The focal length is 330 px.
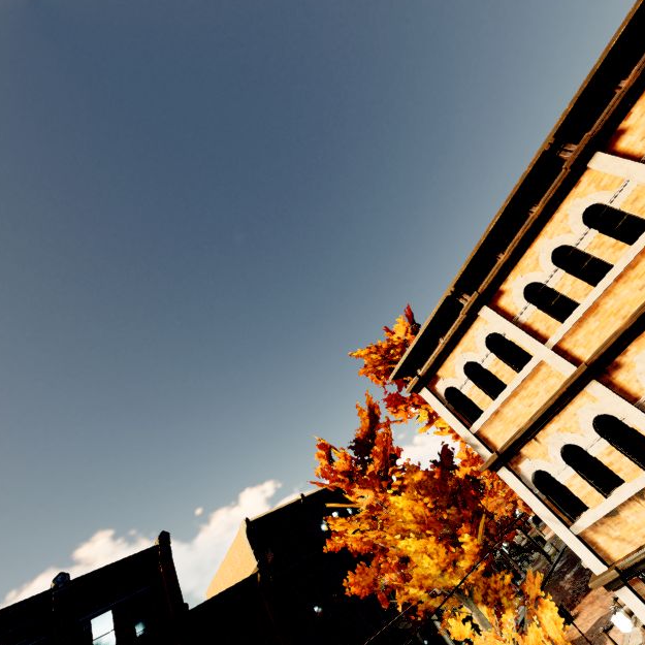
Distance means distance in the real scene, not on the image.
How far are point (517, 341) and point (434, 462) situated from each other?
4943mm

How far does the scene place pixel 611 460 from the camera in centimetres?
689

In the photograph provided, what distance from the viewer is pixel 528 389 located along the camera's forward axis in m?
8.04

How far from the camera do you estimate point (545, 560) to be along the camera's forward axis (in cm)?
2921

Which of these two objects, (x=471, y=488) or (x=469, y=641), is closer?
(x=471, y=488)

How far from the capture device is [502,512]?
16.3 metres

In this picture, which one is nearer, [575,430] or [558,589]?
[575,430]

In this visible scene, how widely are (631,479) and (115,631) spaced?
2365 centimetres

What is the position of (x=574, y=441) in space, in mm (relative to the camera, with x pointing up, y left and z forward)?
(-2657, -5649, 7355)

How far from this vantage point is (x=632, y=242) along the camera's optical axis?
22.2ft

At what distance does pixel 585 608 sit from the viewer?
54.5 feet

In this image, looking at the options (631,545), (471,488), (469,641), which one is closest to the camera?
(631,545)

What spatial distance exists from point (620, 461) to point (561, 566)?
89.0ft

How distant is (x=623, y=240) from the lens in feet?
22.5

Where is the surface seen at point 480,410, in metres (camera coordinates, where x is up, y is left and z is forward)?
(-2.42, -4.38, 9.08)

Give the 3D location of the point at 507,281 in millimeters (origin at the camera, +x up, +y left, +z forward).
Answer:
(1045, -4732, 8392)

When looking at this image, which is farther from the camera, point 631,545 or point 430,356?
point 430,356

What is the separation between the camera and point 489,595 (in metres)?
9.20

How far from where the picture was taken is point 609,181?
6896mm

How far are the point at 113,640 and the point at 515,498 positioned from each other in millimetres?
21314

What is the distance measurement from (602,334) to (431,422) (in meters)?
13.1

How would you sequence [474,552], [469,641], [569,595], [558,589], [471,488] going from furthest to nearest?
[469,641] → [558,589] → [569,595] → [471,488] → [474,552]

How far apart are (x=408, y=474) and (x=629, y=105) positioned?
9754 mm
